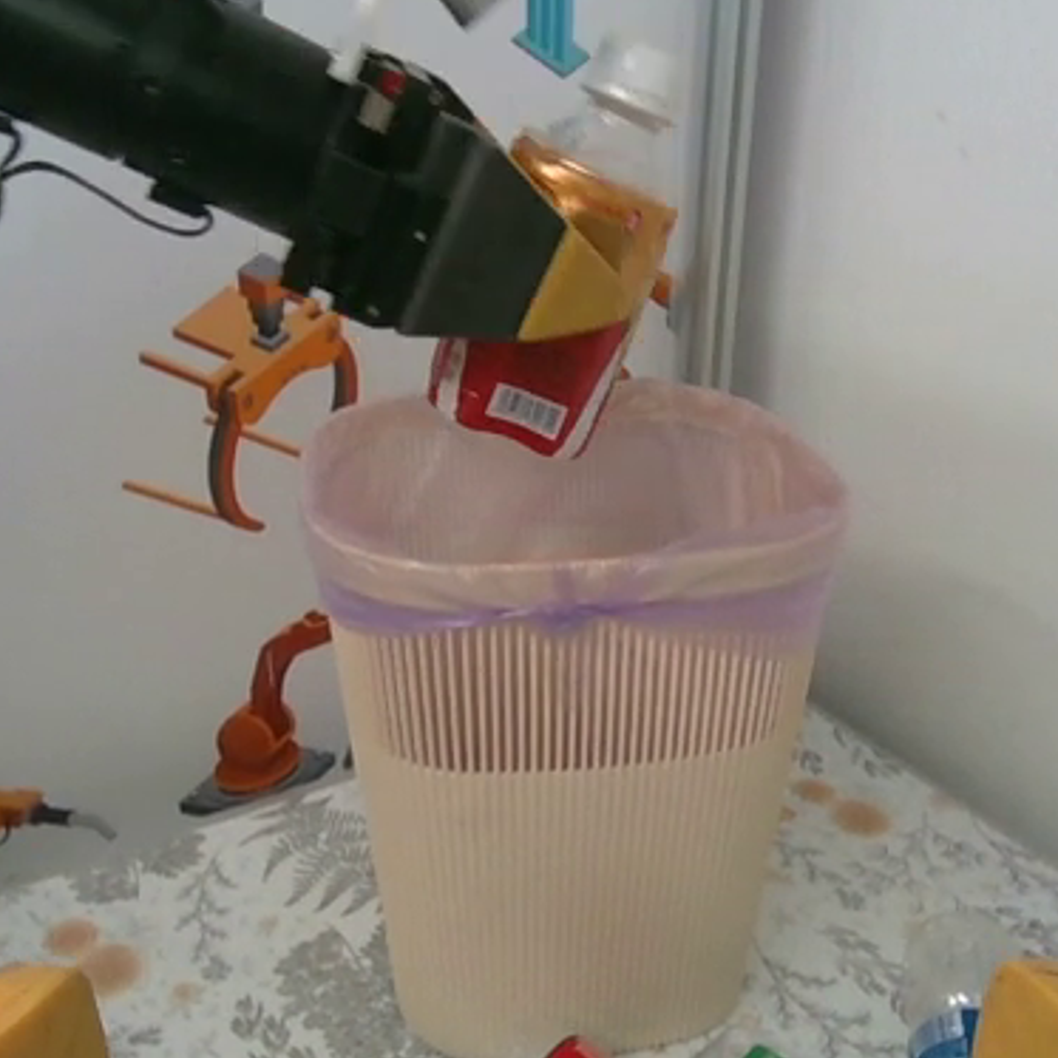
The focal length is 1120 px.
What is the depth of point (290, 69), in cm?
31.6
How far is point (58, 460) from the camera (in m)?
0.699
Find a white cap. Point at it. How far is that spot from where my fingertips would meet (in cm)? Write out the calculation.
Where the fingertips would meet: at (540, 1020), depth ≈ 9.4 cm
White cap: at (628, 75), depth ≈ 34.0 cm
Ahead = object depth − fingertip depth = 34.0 − 9.4 = 24.6 cm
Right of the fingertips ≈ 2.8 cm
Down from the fingertips ≈ -19.9 cm
Total distance = √(ahead² + right² + down²) = √(24.6² + 2.8² + (-19.9)²) = 31.8 cm
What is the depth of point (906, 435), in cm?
83.1
